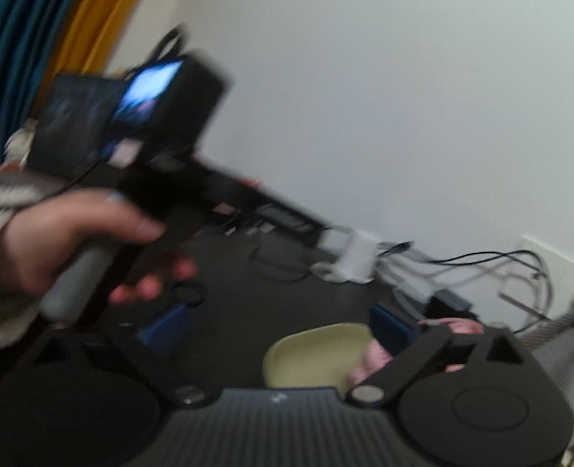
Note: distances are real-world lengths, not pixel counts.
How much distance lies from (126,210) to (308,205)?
1.670ft

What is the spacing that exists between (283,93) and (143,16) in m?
0.982

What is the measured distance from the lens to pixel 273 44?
0.699 metres

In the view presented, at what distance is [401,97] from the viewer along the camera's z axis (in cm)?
48.7

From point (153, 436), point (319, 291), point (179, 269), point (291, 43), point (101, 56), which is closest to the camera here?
point (153, 436)

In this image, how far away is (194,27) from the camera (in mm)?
995

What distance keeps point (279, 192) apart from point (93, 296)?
564 millimetres

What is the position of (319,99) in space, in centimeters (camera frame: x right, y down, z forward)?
(7.1, -29.0, 61.1)

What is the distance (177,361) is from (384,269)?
1.326 ft

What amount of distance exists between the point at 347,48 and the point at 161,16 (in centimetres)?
105.2

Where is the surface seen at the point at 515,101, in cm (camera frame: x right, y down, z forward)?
(36.5, -20.7, 34.7)

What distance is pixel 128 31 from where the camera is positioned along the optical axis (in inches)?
40.09

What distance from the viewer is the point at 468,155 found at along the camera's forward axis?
0.414 metres

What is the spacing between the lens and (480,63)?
0.376 metres

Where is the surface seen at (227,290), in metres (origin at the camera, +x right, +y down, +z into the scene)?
(-0.072, 0.069, 0.358)

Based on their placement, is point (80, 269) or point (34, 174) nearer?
point (80, 269)

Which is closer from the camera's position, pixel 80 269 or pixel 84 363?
pixel 84 363

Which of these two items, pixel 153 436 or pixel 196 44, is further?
pixel 196 44

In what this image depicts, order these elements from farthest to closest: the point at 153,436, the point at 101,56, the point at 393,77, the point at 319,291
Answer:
1. the point at 101,56
2. the point at 393,77
3. the point at 319,291
4. the point at 153,436

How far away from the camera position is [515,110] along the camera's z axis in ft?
1.146

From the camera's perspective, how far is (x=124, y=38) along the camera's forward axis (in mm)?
1025

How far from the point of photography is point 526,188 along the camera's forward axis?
350mm
